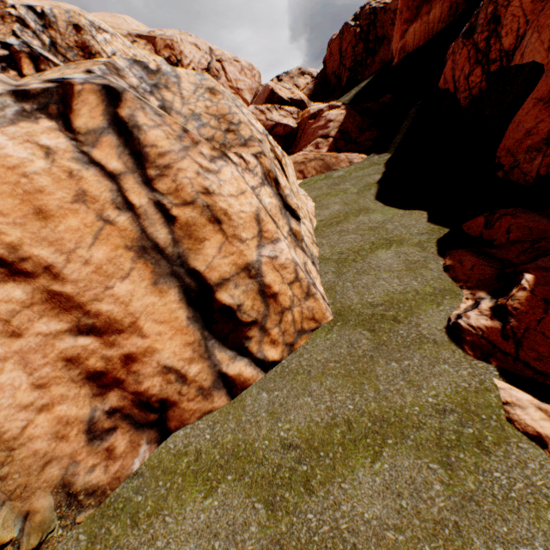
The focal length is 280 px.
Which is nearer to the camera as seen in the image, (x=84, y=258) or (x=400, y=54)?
(x=84, y=258)

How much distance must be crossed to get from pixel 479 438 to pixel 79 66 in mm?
12080

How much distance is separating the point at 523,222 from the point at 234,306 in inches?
345

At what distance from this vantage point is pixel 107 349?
529cm

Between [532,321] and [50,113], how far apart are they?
10.7m

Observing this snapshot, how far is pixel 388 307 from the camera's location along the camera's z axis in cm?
754

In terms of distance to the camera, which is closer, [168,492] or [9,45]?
[168,492]

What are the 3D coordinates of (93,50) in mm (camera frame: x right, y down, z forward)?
(-25549, -31589, 38656)

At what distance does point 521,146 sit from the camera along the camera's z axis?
411 inches

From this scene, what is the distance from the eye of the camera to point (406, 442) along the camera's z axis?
493 cm

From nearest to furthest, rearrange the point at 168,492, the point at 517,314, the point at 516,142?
the point at 168,492 < the point at 517,314 < the point at 516,142

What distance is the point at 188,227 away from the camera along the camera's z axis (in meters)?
6.24

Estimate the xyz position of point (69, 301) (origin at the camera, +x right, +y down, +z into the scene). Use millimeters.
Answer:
(-3809, 485, 5090)

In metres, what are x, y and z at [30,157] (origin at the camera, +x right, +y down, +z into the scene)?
(-4.60, -2.21, 5.18)

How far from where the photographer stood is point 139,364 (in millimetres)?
5512

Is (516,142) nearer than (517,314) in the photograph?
No

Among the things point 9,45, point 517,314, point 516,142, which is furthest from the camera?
point 9,45

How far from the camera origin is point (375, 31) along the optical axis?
4003 centimetres

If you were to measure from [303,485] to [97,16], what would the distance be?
84434mm

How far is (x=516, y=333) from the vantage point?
568 cm

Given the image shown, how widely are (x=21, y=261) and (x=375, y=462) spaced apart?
23.4ft

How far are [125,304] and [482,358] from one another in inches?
295

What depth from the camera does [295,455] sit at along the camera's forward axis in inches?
202
